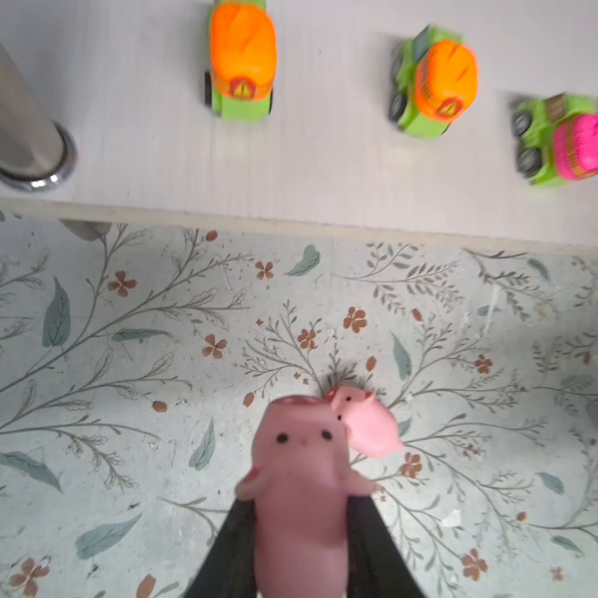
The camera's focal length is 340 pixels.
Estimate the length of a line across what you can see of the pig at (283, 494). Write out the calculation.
Actual size ≈ 2.8 cm
Edges: (239, 482), (346, 513)
Size in pixels = sqrt((346 - 239)^2 + (513 - 482)^2) = 111 px
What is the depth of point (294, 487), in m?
0.078
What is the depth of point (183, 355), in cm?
19.6
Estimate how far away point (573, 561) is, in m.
0.240
